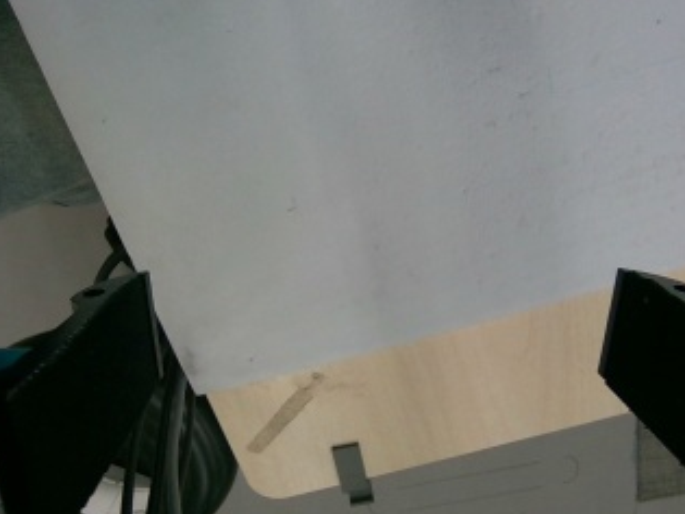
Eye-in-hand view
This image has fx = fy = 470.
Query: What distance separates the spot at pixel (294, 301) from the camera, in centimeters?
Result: 28.7 cm or so.
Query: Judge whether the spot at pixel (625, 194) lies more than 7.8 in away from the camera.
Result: Yes
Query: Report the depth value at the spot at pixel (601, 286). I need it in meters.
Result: I'd say 0.293 m.
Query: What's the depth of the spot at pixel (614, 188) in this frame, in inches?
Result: Around 10.7 in.
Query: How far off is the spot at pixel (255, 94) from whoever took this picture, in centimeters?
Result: The camera is 24.6 cm from the spot at pixel (255, 94).
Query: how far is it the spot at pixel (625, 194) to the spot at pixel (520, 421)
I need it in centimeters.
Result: Around 17.3 cm.
